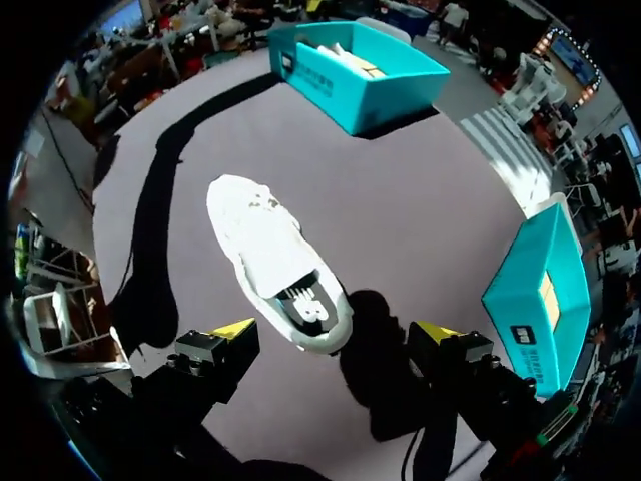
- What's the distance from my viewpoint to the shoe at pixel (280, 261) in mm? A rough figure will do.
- 209 millimeters
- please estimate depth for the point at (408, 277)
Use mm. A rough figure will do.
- 325 millimeters
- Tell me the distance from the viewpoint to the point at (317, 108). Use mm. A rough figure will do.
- 401 millimeters
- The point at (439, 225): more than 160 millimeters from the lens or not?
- yes
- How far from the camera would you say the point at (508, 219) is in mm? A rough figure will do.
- 395 millimeters
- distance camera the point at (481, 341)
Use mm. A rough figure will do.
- 62 millimeters
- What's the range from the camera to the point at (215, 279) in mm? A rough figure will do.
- 286 millimeters
